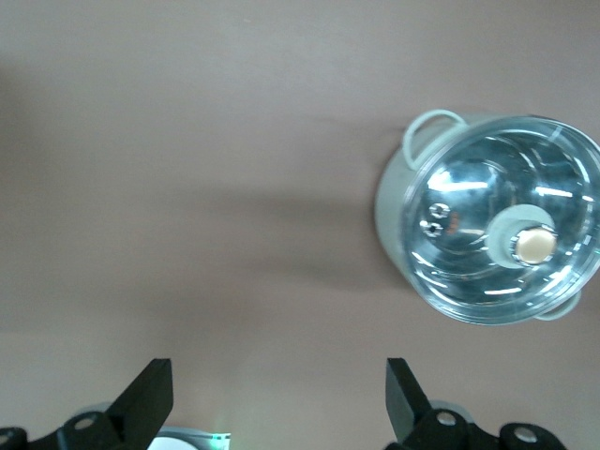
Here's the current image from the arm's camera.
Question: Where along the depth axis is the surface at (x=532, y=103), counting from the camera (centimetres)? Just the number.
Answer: 49.3

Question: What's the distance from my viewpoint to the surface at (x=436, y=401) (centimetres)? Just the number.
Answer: 61.6

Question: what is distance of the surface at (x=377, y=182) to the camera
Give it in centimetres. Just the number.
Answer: 51.7

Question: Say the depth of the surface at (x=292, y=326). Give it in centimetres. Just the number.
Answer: 57.5

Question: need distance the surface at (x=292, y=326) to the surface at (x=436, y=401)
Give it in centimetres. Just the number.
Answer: 28.5

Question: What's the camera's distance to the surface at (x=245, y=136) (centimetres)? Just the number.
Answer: 49.4

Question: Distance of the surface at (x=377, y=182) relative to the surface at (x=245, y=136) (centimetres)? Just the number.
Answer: 19.5

